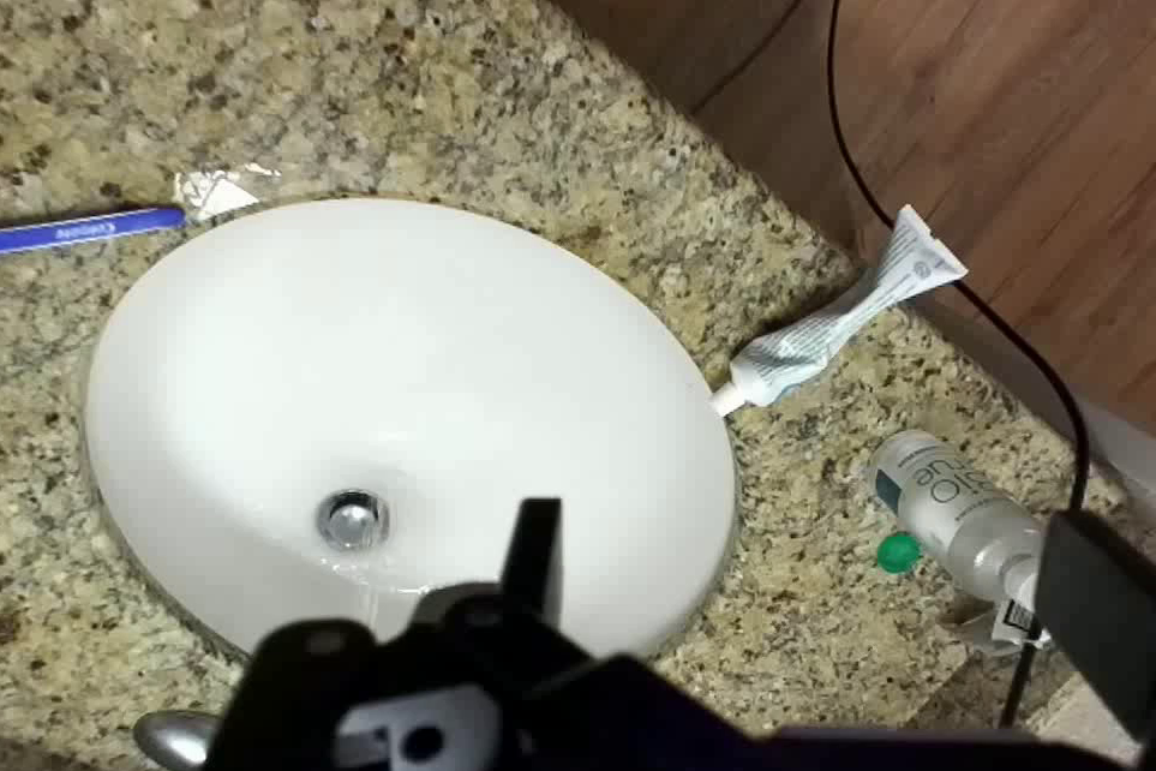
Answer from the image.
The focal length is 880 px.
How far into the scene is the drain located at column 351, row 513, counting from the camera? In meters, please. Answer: Looks like 0.551 meters.
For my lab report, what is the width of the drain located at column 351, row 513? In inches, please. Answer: 1.7 inches
